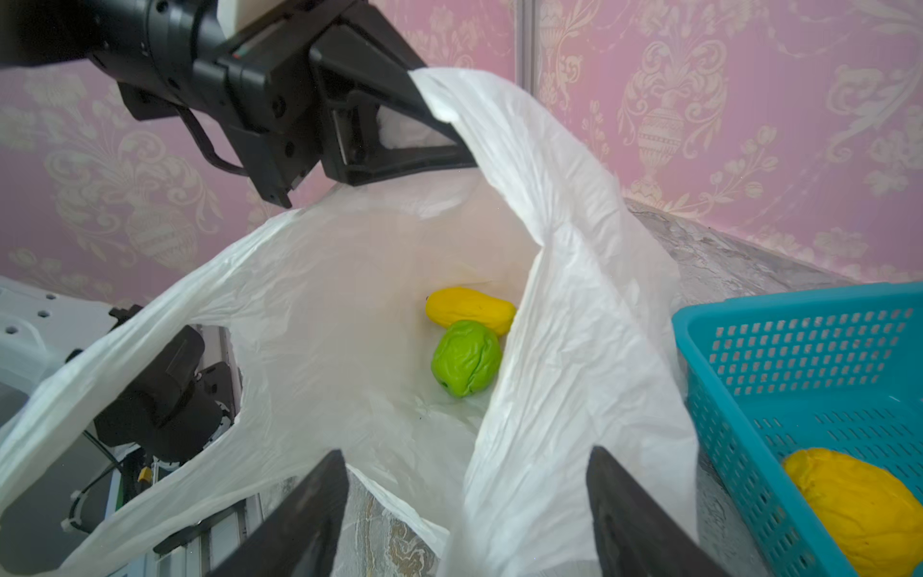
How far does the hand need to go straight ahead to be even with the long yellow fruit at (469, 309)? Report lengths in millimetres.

290 mm

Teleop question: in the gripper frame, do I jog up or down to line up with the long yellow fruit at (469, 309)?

down

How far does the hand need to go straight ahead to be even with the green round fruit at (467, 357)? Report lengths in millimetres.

200 mm

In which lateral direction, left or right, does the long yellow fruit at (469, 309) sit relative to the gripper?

right

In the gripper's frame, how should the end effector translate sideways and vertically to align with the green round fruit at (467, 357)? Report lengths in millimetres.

6 mm right / 125 mm down

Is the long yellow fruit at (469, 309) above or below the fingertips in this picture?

above

